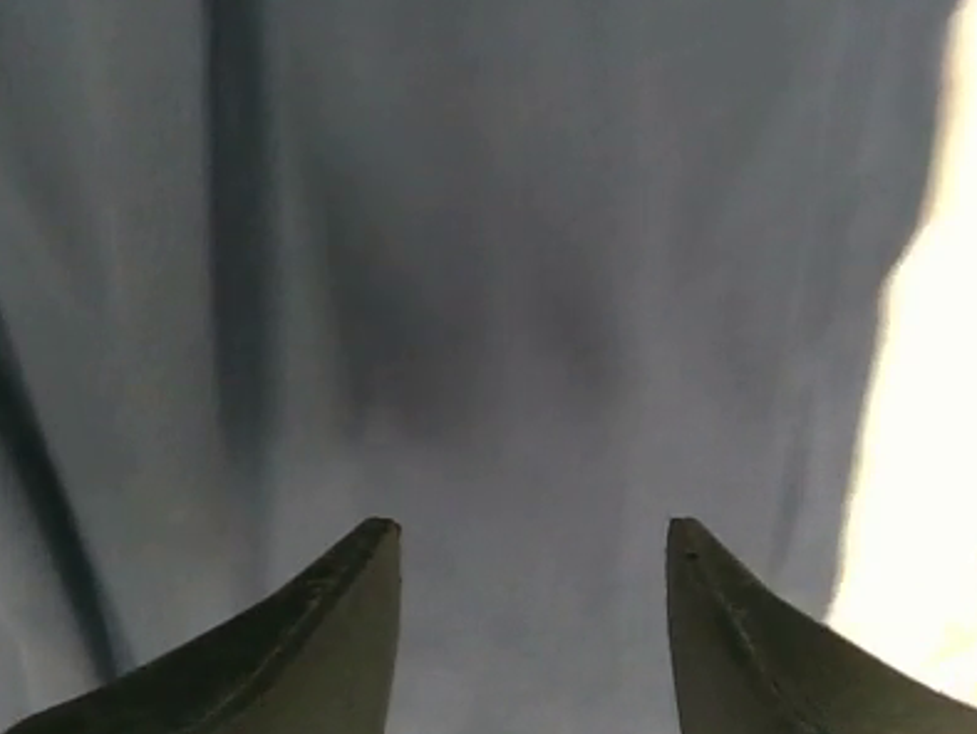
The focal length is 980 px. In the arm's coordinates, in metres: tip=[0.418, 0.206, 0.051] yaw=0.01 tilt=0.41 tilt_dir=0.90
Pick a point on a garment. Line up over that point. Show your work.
Garment: pixel (261, 179)
Spot straight below the gripper: (490, 434)
Error right in the picture ≈ -0.032 m
Error up in the picture ≈ 0.049 m
Picture right, in the arm's axes = (cos(yaw), sin(yaw)) = (cos(0.01), sin(0.01)) = (1.000, 0.010)
Picture up, in the arm's axes = (-sin(yaw), cos(yaw)) = (-0.010, 1.000)
Move = error right × picture right + error up × picture up = -0.032 × (1.000, 0.010) + 0.049 × (-0.010, 1.000) = (-0.032, 0.049) m
New position = tip + move = (0.418, 0.206) + (-0.032, 0.049) = (0.386, 0.255) m
Distance to move = √((-0.032)² + 0.049²) = 0.059 m
Lined up before the move (within 0.02 m)? 0.059 ≥ 0.02, so no
